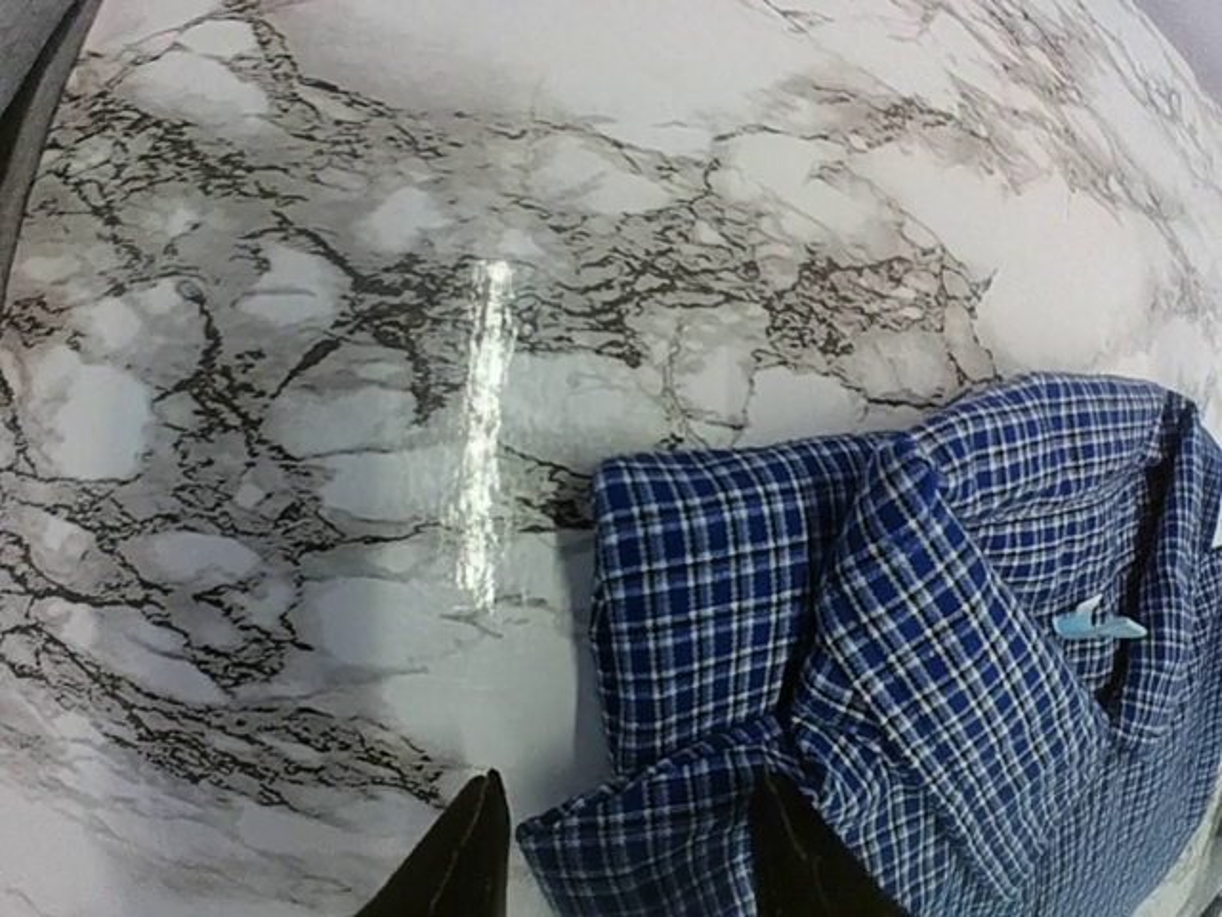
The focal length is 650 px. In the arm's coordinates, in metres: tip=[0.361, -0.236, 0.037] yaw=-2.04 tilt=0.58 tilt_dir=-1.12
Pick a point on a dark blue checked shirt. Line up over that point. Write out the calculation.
Dark blue checked shirt: pixel (825, 612)
Spot straight below the gripper: (609, 783)
Error right in the image ≈ 0.035 m
Error up in the image ≈ 0.028 m
Image right, in the arm's axes = (cos(yaw), sin(yaw)) = (cos(-2.04), sin(-2.04)) = (-0.452, -0.892)
Image up, in the arm's axes = (-sin(yaw), cos(yaw)) = (0.892, -0.452)
Move = error right × image right + error up × image up = 0.035 × (-0.452, -0.892) + 0.028 × (0.892, -0.452) = (0.009, -0.044) m
Goal = tip + move = (0.361, -0.236) + (0.009, -0.044) = (0.370, -0.280) m
Distance to move = √(0.009² + (-0.044)²) = 0.045 m
Lined up before the move (within 0.02 m)? 0.045 ≥ 0.02, so no
